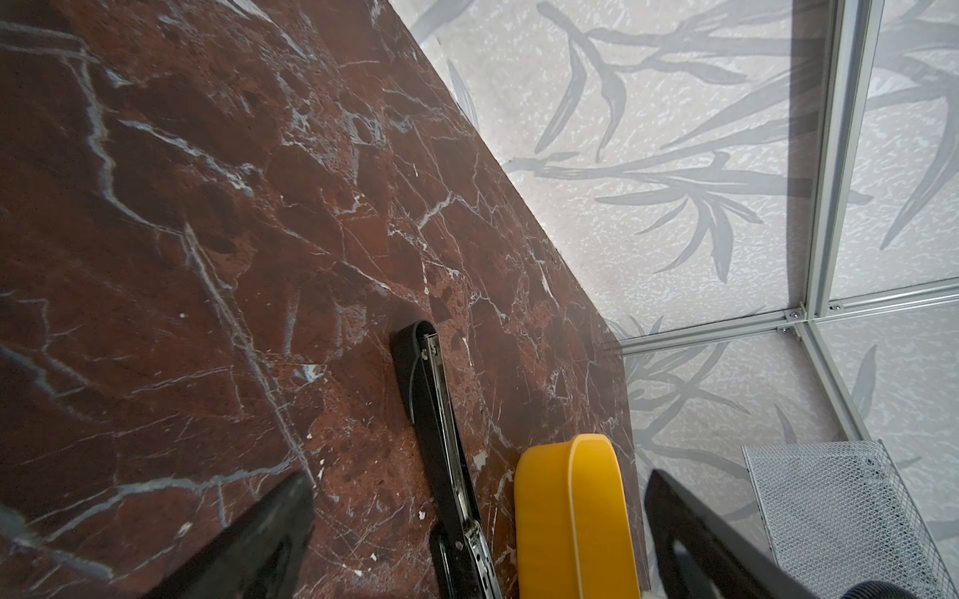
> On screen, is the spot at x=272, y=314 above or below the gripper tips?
above
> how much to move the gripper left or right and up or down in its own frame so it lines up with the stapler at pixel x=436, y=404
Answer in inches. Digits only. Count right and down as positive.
(-1.1, 3.1)
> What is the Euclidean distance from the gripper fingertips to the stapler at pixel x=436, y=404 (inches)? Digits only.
5.6
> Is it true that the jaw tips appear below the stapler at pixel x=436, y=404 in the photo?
yes
